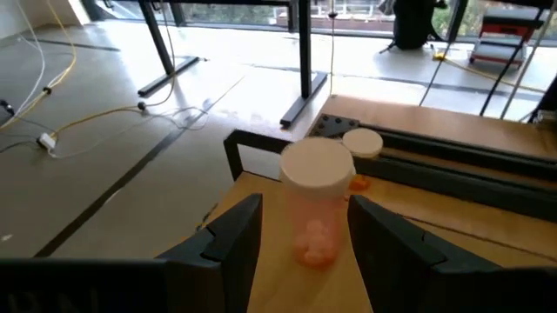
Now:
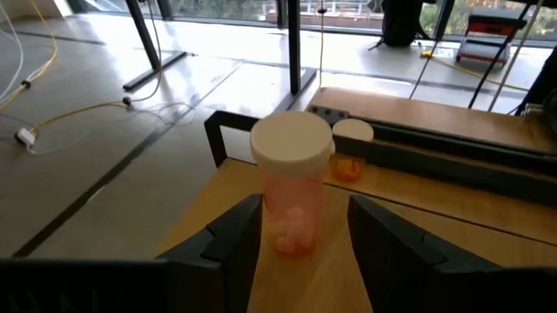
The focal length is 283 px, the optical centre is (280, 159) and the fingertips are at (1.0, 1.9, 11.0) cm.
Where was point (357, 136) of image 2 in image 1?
[367, 148]
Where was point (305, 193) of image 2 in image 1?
[328, 214]
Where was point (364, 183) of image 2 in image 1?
[372, 192]
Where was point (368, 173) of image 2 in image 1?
[377, 183]
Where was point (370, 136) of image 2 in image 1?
[379, 146]
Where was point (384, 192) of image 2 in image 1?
[393, 202]
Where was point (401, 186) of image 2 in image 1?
[409, 197]
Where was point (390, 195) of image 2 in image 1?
[399, 204]
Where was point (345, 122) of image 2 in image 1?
[355, 132]
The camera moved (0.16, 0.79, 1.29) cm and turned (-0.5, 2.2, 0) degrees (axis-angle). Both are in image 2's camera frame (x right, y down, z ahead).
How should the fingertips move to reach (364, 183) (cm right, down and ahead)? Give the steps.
Same point in image 1: (372, 192)
Lens distortion: small
With the camera's turn undone = (372, 192) rotated by (0.5, -2.2, 0) degrees = (360, 189)
Shift in y = 189 - 183 = 6 px, too small to triangulate
Estimated depth: about 34.8 cm
Right of the camera = (x - centre x) * depth / focal length = (364 - 280) * 34.8 / 283 = 10.3 cm
Down from the camera = (y - centre y) * depth / focal length = (183 - 159) * 34.8 / 283 = 3.0 cm
Offset = (right, down, depth) - fingertips = (10.3, 3.0, 34.8) - (1.0, 1.9, 11.0) = (9.3, 1.1, 23.8) cm
Between the fingers? no
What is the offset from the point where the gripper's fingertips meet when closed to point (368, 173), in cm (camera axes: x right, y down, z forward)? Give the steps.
Same point in image 1: (377, 183)
Lens distortion: small
With the camera's turn undone = (377, 183) rotated by (0.5, -2.2, 0) degrees = (365, 180)
Shift in y = 180 - 173 = 7 px, too small to triangulate
Estimated depth: about 35.8 cm
Right of the camera = (x - centre x) * depth / focal length = (368 - 280) * 35.8 / 283 = 11.1 cm
Down from the camera = (y - centre y) * depth / focal length = (173 - 159) * 35.8 / 283 = 1.8 cm
Offset = (right, down, depth) - fingertips = (11.1, 1.8, 35.8) - (1.0, 1.9, 11.0) = (10.1, -0.1, 24.8) cm
Between the fingers? no
